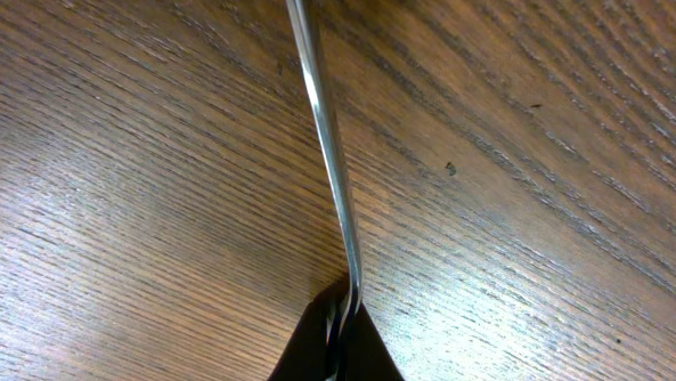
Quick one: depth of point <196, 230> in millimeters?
89 mm.
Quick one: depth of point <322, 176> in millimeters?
82 mm.
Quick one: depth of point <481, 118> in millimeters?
75 mm.
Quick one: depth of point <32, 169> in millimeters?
84 mm.
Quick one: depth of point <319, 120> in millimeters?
77 mm.
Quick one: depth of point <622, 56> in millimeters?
69 mm.
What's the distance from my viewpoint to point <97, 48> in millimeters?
73 mm.
